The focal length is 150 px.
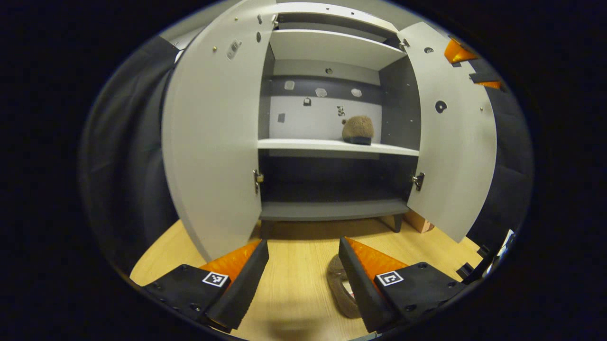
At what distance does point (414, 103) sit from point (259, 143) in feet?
1.710

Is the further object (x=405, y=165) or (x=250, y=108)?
(x=405, y=165)

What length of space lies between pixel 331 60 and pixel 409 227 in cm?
87.5

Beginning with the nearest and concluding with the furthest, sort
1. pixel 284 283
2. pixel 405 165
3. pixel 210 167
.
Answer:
pixel 210 167
pixel 284 283
pixel 405 165

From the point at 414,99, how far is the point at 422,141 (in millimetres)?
177

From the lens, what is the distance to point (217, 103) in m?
0.153

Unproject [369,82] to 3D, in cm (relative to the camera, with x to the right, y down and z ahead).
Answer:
(31.0, -47.7, 53.8)

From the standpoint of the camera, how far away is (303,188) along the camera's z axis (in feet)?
1.837

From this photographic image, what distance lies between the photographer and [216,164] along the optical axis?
0.172 meters

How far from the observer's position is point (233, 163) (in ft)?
0.743

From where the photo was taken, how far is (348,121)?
38.6cm

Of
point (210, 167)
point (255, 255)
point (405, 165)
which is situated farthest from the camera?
point (405, 165)

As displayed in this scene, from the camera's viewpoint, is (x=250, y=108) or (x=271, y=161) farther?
(x=271, y=161)

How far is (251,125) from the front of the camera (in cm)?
29.8

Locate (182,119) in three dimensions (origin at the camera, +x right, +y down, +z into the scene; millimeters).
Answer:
(-110, -55, 97)

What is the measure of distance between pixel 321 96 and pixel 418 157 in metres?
0.458

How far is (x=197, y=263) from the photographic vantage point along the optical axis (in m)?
0.287

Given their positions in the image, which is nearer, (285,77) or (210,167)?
(210,167)

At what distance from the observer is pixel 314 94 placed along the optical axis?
553 millimetres

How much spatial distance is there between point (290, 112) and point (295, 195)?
1.222 ft

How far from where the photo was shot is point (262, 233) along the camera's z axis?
426mm

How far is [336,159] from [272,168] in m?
0.263

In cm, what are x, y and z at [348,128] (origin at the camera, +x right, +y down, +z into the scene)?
(12.4, -13.7, 38.2)
